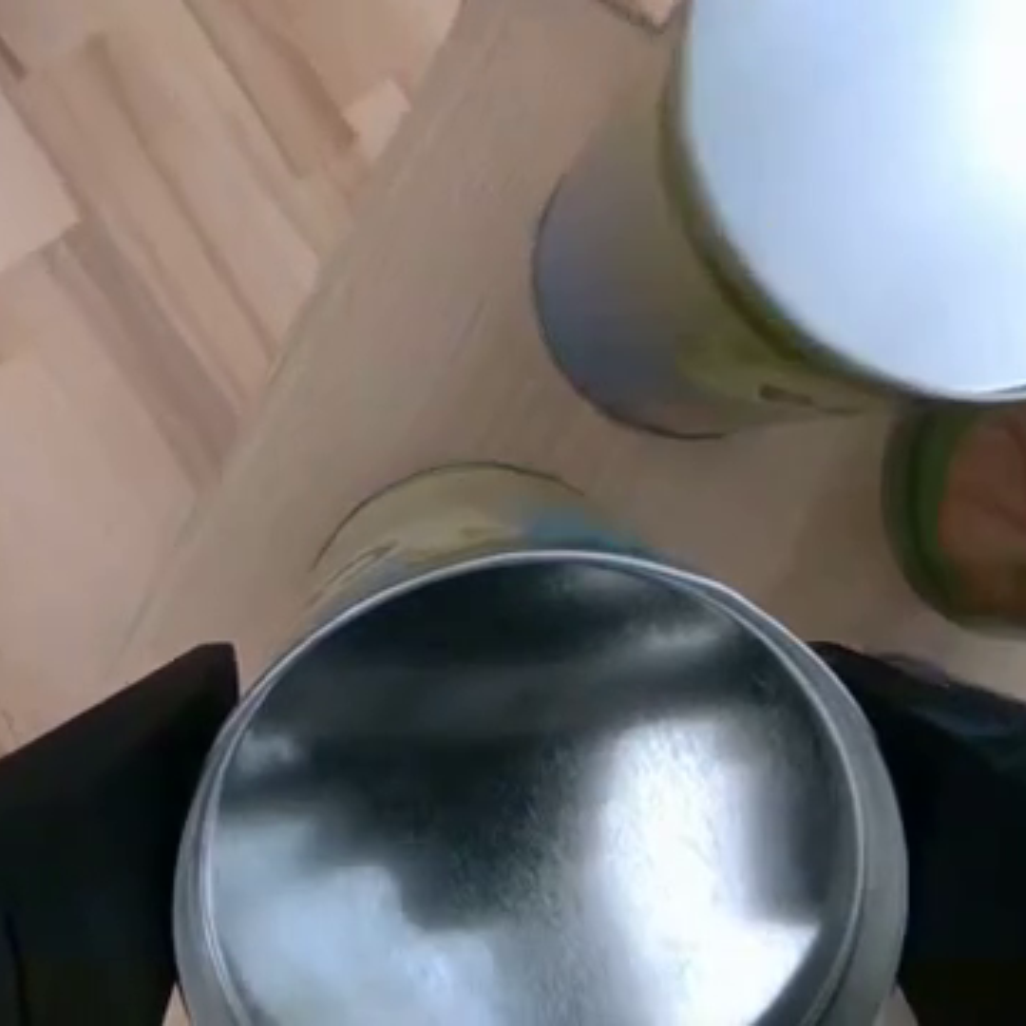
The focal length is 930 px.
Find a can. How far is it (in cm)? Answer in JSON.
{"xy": [545, 816], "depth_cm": 9.1}
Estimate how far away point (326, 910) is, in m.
0.085
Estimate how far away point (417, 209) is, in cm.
19.3
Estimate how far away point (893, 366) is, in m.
0.098
